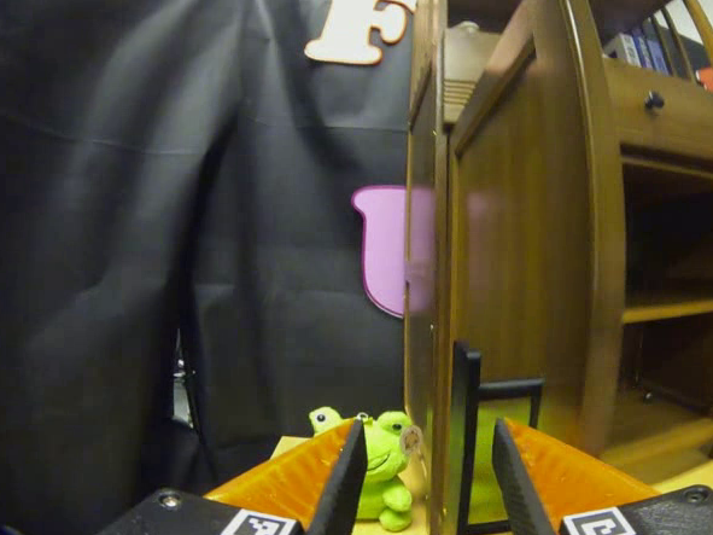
Along the viewing direction, how far away is the green frog toy at (x=385, y=469), in inches?
17.4

Ranking pixel (x=181, y=184) and pixel (x=700, y=60) by distance from the camera, which comes out farther?
pixel (x=700, y=60)

Estimate the real-world distance between the green frog toy at (x=385, y=469) and pixel (x=682, y=466). [inches]
21.7

Could you estimate how far pixel (x=474, y=133) is from the camera, in inches?
13.3

Report the depth value at pixel (x=345, y=231). [inches]
28.7

What's the distance from my viewpoint to pixel (x=386, y=210), in inches?
28.6

